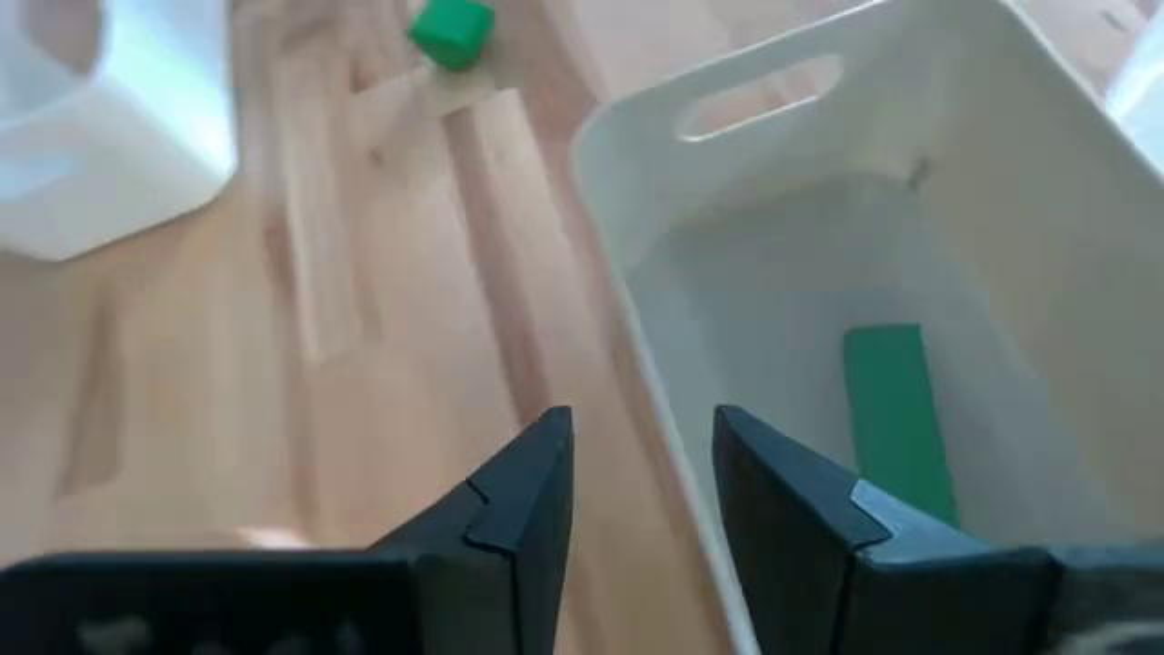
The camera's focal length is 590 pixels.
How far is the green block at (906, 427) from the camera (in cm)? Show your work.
Actual span ≈ 2.8 cm
Edge pixels: (854, 438), (938, 421)
Span in the image = √((938 - 854)² + (438 - 421)²) = 86 px
Distance = focal length × actual span / span in the image = 590 × 2.8 / 86 = 19.2 cm
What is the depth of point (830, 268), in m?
0.24
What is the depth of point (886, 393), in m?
0.20
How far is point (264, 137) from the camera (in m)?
0.33
